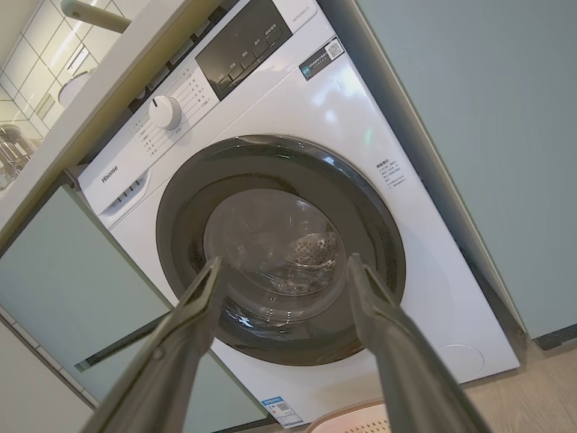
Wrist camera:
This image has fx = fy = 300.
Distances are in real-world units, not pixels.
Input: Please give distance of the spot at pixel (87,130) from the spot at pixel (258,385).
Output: 69.8 cm
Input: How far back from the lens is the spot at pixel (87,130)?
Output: 53.5 cm
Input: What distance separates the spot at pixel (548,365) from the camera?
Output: 57.9 cm
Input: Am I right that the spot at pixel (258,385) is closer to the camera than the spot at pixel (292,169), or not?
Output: no
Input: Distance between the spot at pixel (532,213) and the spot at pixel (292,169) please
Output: 39.6 cm
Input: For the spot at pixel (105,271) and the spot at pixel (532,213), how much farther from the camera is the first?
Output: 21.6 cm
